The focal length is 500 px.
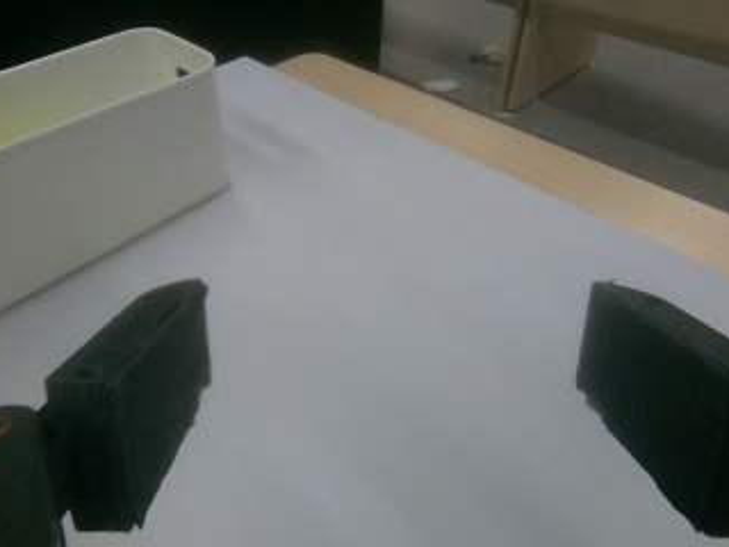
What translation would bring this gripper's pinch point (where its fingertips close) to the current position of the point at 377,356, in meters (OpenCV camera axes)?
(0.002, 0.039, 0.157)

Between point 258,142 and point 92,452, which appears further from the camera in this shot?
point 258,142

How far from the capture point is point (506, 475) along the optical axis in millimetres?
226

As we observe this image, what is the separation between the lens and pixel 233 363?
0.266 meters

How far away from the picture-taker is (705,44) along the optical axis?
4.277 ft

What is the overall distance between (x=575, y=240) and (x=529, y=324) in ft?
0.274

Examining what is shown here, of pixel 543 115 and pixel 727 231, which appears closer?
pixel 727 231

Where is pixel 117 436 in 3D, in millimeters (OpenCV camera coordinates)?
(-32, 21, 63)

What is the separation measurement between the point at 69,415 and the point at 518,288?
0.903ft

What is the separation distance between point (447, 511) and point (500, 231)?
7.48 inches

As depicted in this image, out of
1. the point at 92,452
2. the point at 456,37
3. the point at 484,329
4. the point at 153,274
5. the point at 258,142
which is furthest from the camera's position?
the point at 456,37

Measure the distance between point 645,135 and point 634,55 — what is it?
0.621 m

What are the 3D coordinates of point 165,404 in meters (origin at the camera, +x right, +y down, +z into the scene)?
(-0.031, 0.020, 0.076)

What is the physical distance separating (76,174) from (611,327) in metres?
0.288

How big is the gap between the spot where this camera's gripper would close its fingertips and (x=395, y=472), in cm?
14.2

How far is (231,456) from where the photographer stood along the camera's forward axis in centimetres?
23.1

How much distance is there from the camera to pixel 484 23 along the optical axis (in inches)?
90.88

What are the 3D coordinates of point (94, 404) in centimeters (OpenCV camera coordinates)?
(-3.4, 1.7, 6.1)

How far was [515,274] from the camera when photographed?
0.312 m

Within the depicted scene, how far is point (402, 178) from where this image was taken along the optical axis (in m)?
0.382

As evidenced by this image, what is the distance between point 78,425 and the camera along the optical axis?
2.46 inches

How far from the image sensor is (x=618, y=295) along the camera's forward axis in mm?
89

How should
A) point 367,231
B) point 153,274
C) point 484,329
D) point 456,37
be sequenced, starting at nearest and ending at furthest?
point 484,329 < point 153,274 < point 367,231 < point 456,37

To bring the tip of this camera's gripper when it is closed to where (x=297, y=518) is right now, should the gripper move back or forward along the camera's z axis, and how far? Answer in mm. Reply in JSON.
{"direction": "forward", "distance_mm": 100}

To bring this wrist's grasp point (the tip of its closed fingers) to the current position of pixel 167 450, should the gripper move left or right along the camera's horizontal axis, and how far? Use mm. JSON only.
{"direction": "left", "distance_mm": 36}

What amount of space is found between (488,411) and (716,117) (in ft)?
6.579

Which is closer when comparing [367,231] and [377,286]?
[377,286]
